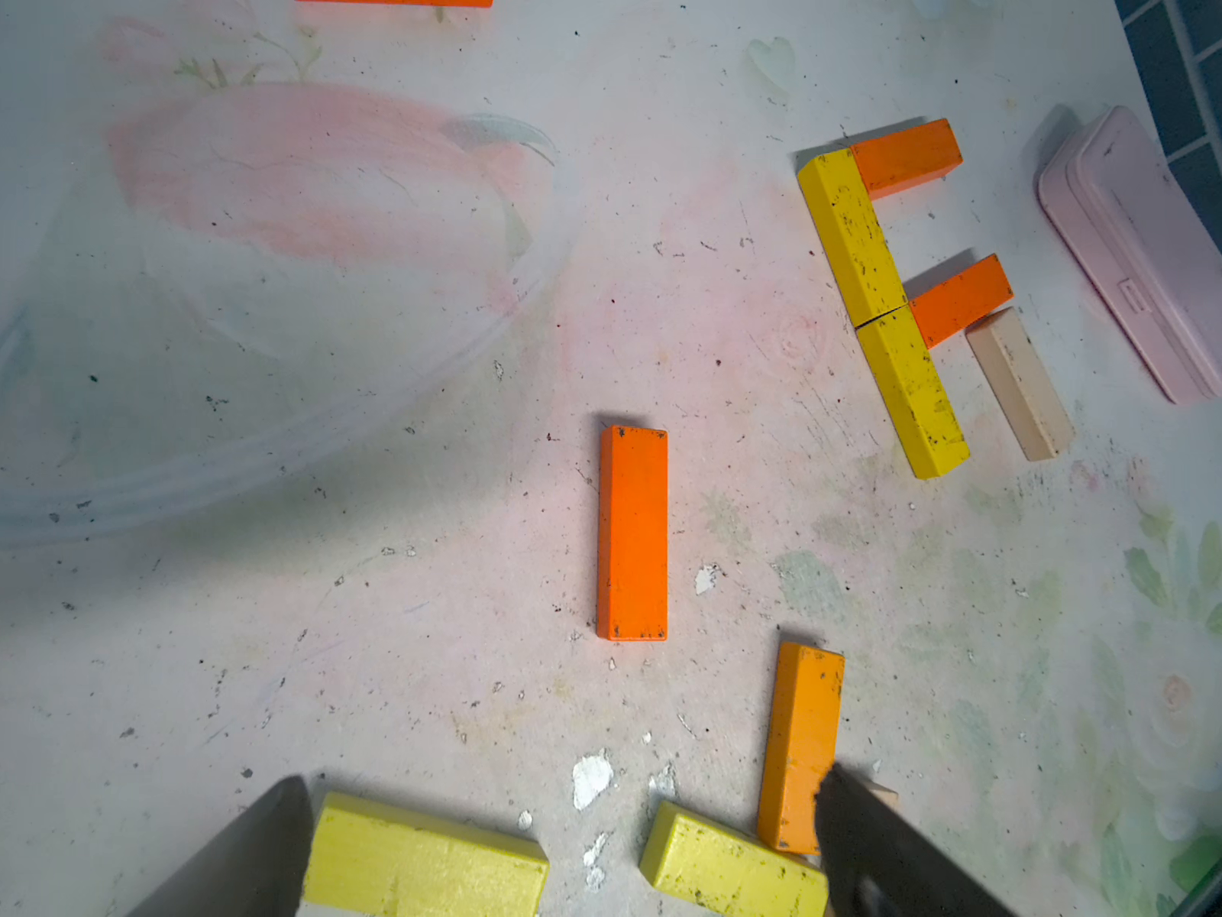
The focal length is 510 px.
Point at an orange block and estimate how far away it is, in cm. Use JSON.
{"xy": [632, 450], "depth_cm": 22.9}
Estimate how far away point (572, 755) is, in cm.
22.2
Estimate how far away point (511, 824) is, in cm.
21.1
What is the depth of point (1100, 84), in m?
0.395
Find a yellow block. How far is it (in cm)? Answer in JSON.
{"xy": [392, 861], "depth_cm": 18.6}
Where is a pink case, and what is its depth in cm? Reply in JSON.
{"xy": [1110, 196], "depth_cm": 33.5}
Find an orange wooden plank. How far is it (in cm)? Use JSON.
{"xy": [973, 294], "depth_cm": 30.7}
